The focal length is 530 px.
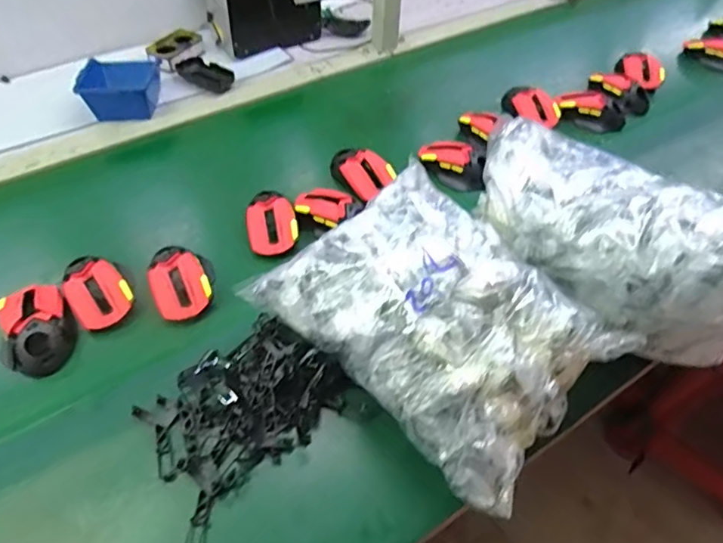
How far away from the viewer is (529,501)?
1156 mm

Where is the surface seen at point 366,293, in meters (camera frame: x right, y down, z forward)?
(0.004, 0.021, 0.499)

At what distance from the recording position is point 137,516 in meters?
0.485

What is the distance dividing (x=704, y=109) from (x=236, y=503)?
99.2 centimetres

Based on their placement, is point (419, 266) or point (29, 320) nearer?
point (419, 266)

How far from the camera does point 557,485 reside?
115.6cm

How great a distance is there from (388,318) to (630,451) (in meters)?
0.904

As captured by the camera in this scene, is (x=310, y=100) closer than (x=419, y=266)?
No

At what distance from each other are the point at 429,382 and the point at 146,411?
0.946 ft

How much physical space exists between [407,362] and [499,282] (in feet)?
0.369

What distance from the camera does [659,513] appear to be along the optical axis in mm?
1088

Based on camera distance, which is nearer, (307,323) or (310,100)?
(307,323)

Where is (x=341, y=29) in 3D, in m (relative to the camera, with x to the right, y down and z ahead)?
(-0.040, -0.471, 1.038)

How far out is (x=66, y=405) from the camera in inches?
21.70

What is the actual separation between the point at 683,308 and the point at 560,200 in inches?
5.99

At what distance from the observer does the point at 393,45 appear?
994 millimetres

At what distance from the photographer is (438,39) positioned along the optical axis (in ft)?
3.403

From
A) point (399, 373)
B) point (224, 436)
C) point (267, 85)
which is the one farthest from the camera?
point (267, 85)

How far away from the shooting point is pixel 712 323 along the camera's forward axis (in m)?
0.491

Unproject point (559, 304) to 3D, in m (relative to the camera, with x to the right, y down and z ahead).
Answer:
(0.183, 0.030, 0.487)

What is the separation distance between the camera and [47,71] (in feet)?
3.107

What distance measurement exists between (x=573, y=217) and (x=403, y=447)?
0.940 ft

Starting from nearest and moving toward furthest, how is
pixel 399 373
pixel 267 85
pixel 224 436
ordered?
pixel 399 373, pixel 224 436, pixel 267 85
